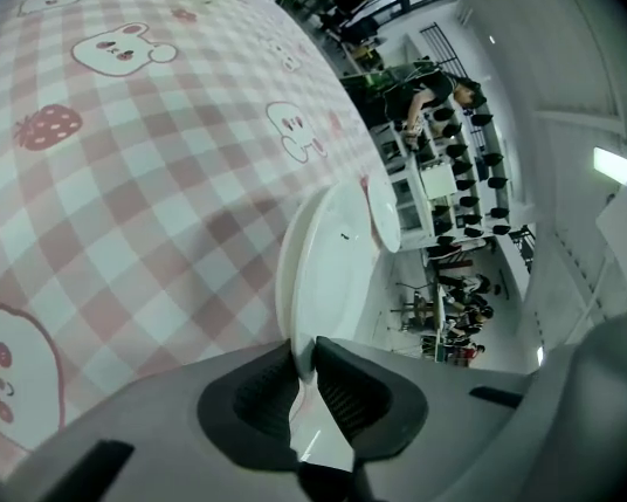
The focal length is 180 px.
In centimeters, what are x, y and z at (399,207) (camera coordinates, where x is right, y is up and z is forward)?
(107.8, 54.2, 208.7)

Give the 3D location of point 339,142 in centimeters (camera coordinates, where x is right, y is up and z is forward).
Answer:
(4.4, 17.6, 26.0)

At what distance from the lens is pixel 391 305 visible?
239.5cm

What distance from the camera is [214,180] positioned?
10.4cm

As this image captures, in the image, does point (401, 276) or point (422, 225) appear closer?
point (422, 225)

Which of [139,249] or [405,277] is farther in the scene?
[405,277]

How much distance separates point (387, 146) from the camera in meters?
2.822

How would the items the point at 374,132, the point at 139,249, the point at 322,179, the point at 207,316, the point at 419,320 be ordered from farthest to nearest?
1. the point at 374,132
2. the point at 419,320
3. the point at 322,179
4. the point at 207,316
5. the point at 139,249

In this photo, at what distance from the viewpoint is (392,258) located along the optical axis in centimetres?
272.1

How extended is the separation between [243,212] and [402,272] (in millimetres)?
3386

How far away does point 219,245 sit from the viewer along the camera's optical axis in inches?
4.00

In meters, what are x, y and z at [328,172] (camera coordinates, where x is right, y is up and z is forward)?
(0.019, 0.100, 0.214)

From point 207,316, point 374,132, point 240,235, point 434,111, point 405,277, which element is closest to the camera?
point 207,316

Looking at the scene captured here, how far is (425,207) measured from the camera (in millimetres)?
1225

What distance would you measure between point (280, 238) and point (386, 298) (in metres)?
2.485

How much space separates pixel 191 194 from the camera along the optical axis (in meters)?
0.091

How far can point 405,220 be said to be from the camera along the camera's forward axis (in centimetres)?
306.0

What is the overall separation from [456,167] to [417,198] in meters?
1.323

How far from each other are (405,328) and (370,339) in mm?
1216

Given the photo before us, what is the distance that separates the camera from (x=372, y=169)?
35.5 cm

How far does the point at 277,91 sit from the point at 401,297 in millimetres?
3219

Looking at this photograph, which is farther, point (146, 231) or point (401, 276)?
point (401, 276)

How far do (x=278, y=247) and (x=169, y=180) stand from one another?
8.8cm
